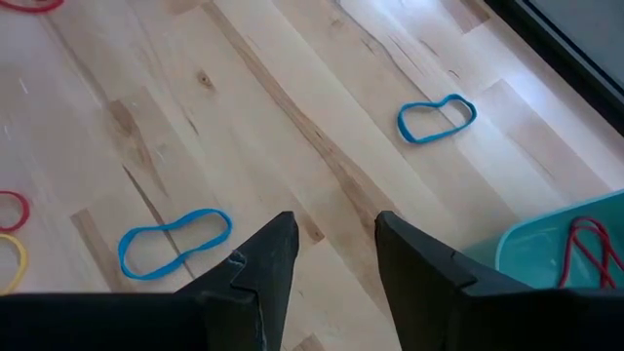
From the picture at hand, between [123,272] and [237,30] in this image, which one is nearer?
[123,272]

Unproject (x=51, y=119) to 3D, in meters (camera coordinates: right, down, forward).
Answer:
(-0.188, -0.039, 0.228)

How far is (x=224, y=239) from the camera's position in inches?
8.46

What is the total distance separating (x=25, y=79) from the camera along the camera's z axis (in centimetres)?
23.5

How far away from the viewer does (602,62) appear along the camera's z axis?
0.932 feet

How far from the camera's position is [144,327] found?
0.113 ft

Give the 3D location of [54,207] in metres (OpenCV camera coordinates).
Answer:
(-0.171, 0.023, 0.209)

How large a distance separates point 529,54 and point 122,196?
1.218ft

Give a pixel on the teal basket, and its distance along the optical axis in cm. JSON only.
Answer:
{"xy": [560, 255], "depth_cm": 23.5}

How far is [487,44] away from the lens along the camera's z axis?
297mm

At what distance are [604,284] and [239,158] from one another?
28.5 centimetres

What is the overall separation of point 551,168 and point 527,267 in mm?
90

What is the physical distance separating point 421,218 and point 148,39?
25.9 centimetres

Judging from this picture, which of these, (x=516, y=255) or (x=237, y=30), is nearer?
(x=516, y=255)

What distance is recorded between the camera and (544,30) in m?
0.289

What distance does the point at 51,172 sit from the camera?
21.6 centimetres

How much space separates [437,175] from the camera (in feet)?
0.815

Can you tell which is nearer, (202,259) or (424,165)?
(202,259)
